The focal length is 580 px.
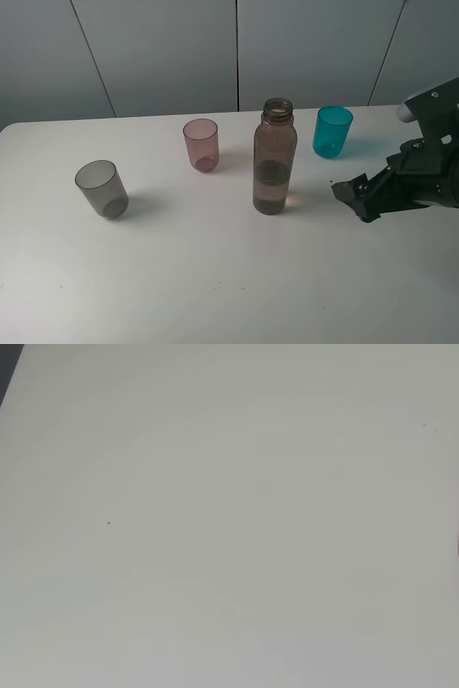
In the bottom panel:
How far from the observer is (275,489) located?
1.603 ft

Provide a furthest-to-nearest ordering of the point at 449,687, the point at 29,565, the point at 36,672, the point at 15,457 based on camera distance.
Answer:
1. the point at 15,457
2. the point at 29,565
3. the point at 36,672
4. the point at 449,687

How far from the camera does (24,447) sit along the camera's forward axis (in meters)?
0.58

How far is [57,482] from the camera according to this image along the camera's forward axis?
0.54 m

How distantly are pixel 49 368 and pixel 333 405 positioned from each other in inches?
12.67

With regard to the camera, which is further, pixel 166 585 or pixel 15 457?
pixel 15 457

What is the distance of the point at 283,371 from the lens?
58.4cm

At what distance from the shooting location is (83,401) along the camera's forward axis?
60.7 centimetres

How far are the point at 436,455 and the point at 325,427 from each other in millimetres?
100

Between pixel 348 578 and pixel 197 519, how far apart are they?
5.32 inches

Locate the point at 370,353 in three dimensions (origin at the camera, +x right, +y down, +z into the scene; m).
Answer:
(0.141, -0.162, 0.578)

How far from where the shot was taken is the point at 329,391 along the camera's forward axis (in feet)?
1.82

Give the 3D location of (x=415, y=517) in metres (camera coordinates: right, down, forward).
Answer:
(0.144, 0.001, 0.446)

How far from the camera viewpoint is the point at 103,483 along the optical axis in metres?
0.53

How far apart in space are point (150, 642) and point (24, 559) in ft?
0.46

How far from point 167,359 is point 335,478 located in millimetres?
254

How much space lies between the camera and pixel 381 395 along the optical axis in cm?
53.9

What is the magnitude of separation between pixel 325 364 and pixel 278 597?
0.27m

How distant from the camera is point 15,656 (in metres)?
0.43

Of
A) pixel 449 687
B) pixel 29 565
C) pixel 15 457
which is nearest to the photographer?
pixel 449 687

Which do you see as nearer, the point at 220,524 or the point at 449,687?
the point at 449,687

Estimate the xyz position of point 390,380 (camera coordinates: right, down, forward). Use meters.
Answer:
(0.152, -0.129, 0.549)

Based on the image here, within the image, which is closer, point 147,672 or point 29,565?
point 147,672
